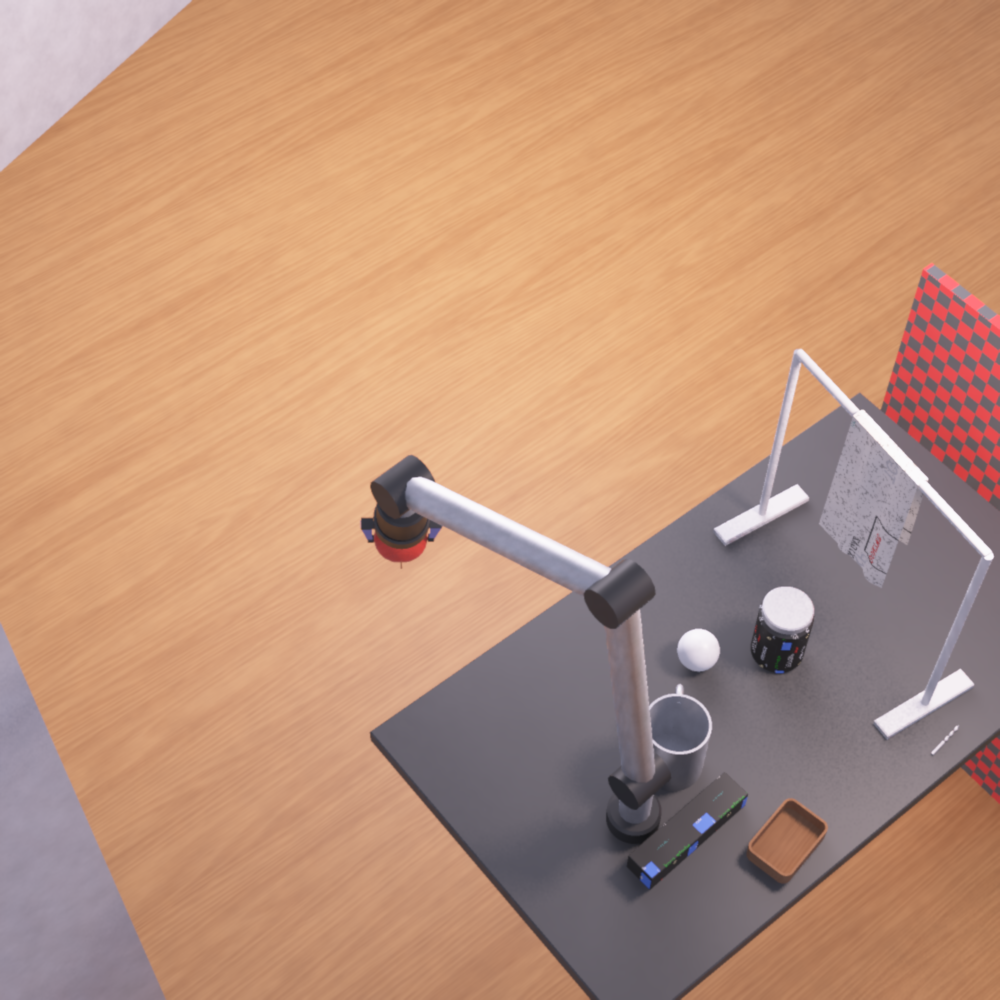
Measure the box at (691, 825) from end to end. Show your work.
Actual span ≈ 19.0 cm
Endpoints: (636, 875), (737, 785)
Apparent span = √((737 - 636)² + (875 - 785)²) = 135 px
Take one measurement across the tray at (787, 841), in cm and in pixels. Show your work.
Actual span ≈ 7.2 cm
Endpoints: (766, 823), (807, 857)
Apparent span = √((807 - 766)² + (857 - 823)²) = 53 px
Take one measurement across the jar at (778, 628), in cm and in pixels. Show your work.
Actual span ≈ 7.5 cm
Endpoints: (756, 623), (809, 636)
Apparent span = √((809 - 756)² + (636 - 623)²) = 55 px
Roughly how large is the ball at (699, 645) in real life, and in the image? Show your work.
Actual span ≈ 5.9 cm
Endpoints: (699, 629), (699, 670)
Apparent span = 670 - 629 = 41 px
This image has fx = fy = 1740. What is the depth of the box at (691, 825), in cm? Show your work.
Depth = focal length × actual span / apparent span = 1740 × 19.0 / 135 = 244.9 cm
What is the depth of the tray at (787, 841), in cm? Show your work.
Depth = focal length × actual span / apparent span = 1740 × 7.2 / 53 = 236.4 cm
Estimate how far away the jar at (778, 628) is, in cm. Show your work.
Depth = focal length × actual span / apparent span = 1740 × 7.5 / 55 = 237.3 cm
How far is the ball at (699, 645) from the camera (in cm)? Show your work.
Depth = focal length × actual span / apparent span = 1740 × 5.9 / 41 = 250.4 cm
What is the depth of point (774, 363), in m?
3.977
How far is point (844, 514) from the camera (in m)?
2.425
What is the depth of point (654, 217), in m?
4.240
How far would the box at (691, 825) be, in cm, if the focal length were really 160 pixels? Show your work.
Depth = focal length × actual span / apparent span = 160 × 19.0 / 135 = 22.5 cm
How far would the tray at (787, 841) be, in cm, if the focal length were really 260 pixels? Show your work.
Depth = focal length × actual span / apparent span = 260 × 7.2 / 53 = 35.3 cm
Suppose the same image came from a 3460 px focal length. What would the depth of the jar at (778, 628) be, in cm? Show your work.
Depth = focal length × actual span / apparent span = 3460 × 7.5 / 55 = 471.8 cm
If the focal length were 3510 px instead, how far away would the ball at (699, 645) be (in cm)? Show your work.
Depth = focal length × actual span / apparent span = 3510 × 5.9 / 41 = 505.1 cm
